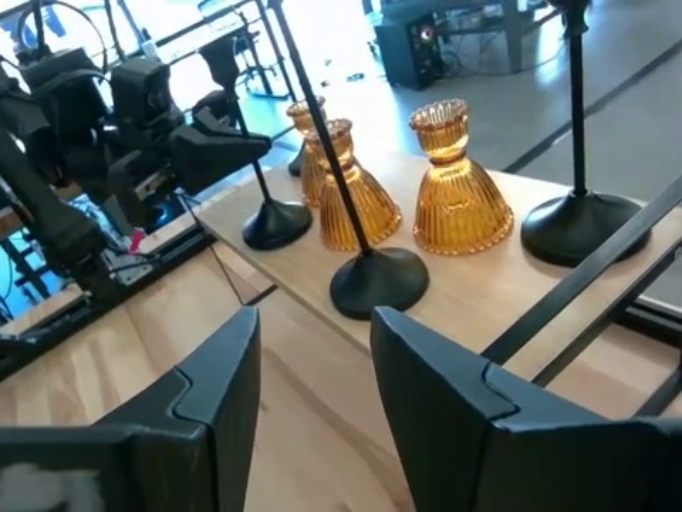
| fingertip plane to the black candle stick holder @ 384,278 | 19 centimeters |
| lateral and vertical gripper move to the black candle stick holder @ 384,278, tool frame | right by 6 centimeters, then down by 7 centimeters |
